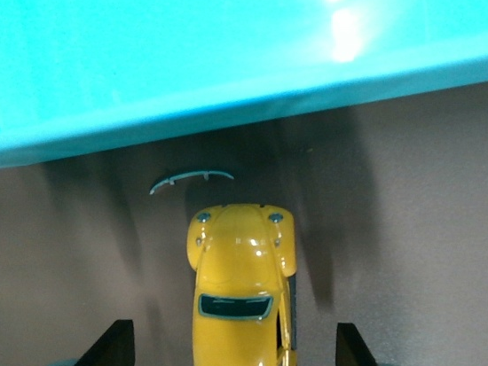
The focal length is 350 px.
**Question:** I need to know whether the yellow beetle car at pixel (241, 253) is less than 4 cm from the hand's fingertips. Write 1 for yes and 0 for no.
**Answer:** 0

